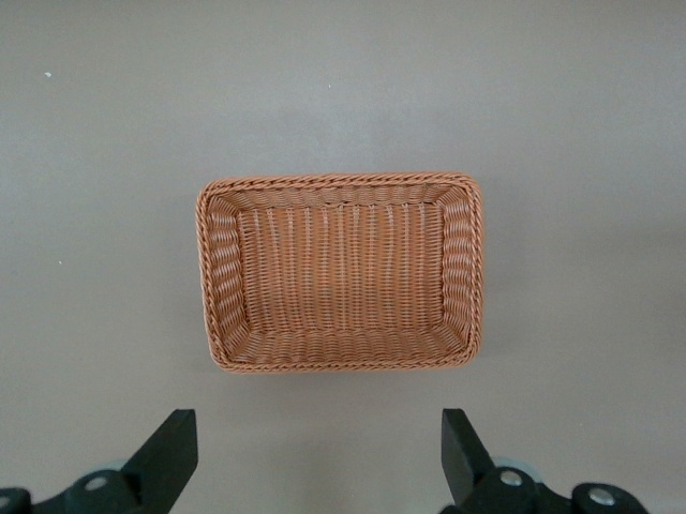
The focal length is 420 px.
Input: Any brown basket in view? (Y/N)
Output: Y.
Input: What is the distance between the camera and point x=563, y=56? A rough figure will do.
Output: 53 centimeters.
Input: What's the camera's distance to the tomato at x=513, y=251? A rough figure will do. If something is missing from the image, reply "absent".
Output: absent
